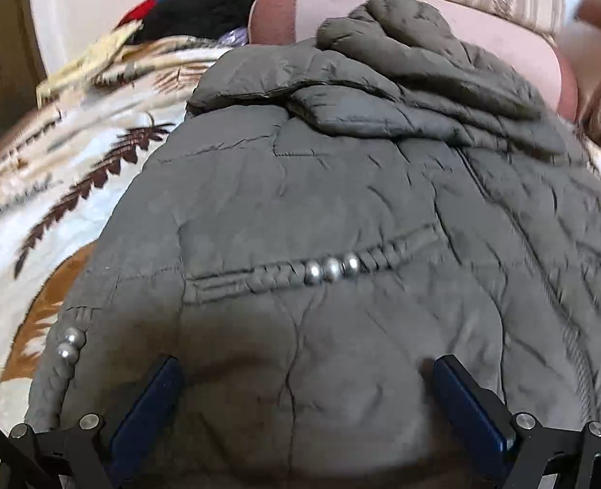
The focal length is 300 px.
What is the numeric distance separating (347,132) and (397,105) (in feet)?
0.183

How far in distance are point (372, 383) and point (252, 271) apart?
0.234 ft

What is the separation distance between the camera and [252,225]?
0.153m

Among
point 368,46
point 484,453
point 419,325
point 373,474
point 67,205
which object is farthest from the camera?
point 368,46

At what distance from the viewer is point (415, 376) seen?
100 millimetres

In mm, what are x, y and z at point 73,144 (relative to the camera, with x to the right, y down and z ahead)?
(-268, -126, 262)

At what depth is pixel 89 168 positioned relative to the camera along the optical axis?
23.8 centimetres

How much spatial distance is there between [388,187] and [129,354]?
0.542 ft

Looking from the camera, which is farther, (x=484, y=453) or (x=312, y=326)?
(x=312, y=326)

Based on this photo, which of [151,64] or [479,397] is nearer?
[479,397]

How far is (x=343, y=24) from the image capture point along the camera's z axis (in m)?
0.257

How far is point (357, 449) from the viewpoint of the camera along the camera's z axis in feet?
0.282

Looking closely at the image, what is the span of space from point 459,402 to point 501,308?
64mm

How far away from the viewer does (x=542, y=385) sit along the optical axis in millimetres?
86

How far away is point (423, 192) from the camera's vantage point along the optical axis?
0.173 m

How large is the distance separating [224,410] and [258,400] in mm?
14

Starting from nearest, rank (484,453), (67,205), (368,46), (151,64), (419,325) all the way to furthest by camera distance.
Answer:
(484,453) < (419,325) < (67,205) < (368,46) < (151,64)

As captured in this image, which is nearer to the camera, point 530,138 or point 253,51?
point 530,138

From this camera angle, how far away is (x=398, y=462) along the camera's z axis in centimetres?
8.0

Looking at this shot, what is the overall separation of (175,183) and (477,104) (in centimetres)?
25.8

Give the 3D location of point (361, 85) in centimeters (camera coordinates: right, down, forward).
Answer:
(4.9, -13.4, 21.9)

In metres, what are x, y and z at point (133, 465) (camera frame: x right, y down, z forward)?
(-0.048, 0.061, 0.056)

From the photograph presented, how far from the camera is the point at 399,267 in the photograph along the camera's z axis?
0.460ft
